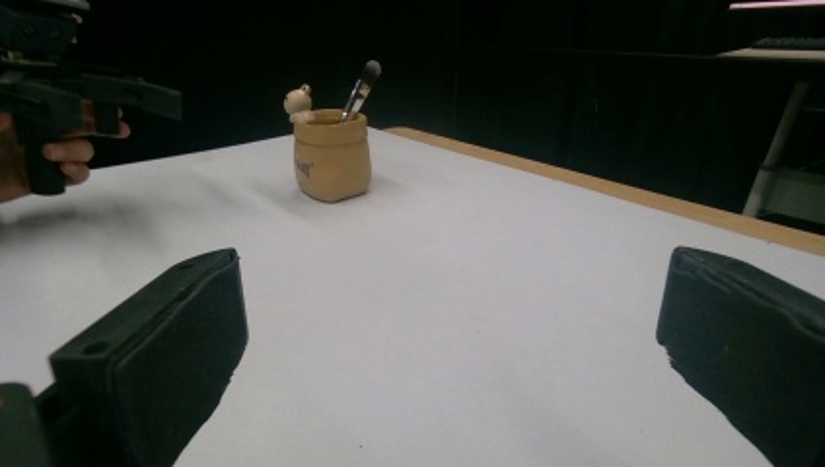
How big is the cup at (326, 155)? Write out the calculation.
True span ≈ 7.3 cm
Endpoints: (294, 155), (368, 155)
Apparent span = 368 - 294 = 74 px
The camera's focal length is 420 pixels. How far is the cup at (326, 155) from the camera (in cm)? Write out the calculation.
Distance from the camera = focal length · true span / apparent span = 420 · 7.3 / 74 = 41.4 cm
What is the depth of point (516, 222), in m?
0.377
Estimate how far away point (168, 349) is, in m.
0.064
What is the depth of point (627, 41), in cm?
163.7
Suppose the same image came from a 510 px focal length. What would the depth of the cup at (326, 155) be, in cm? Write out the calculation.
Distance from the camera = focal length · true span / apparent span = 510 · 7.3 / 74 = 50.3 cm
